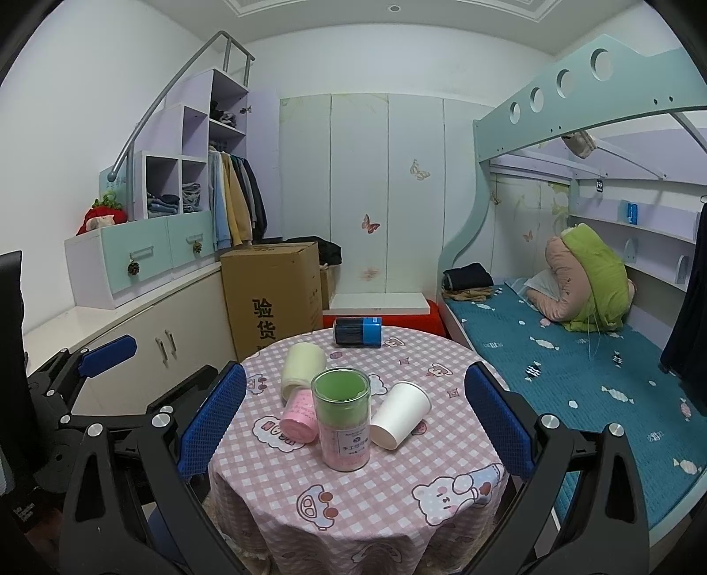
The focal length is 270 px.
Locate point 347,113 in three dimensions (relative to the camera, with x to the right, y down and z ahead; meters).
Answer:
(-0.037, -1.217, 1.626)

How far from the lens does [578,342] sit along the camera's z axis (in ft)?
3.310

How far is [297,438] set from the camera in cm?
35.0

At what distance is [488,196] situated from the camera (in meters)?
1.686

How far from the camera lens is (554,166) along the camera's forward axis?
1520 millimetres

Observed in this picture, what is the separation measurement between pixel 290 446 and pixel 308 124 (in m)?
1.924

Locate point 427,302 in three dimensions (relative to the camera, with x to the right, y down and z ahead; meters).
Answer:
(0.488, 0.098, 1.742)

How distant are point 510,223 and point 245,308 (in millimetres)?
1857

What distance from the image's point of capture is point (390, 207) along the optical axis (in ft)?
5.920

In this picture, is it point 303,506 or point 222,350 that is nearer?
point 303,506

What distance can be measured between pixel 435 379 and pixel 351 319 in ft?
0.779

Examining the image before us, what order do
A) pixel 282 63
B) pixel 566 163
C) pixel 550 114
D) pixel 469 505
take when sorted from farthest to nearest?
pixel 282 63, pixel 566 163, pixel 550 114, pixel 469 505

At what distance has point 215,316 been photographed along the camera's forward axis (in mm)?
1231

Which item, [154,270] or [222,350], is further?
[222,350]

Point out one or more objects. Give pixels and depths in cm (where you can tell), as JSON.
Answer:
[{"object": "cream roll", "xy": [303, 369], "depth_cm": 43.8}, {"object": "upright clear jar", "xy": [343, 425]}, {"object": "bunk bed", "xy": [575, 354], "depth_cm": 92.3}, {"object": "cardboard box", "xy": [274, 297], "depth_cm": 127.0}, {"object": "pink roll", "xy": [301, 418], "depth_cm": 34.2}, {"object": "white paper cup", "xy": [400, 414], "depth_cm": 34.3}]

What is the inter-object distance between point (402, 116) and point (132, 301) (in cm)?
189.1

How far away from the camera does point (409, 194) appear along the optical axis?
5.799 feet

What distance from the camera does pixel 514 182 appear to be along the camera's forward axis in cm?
164.3
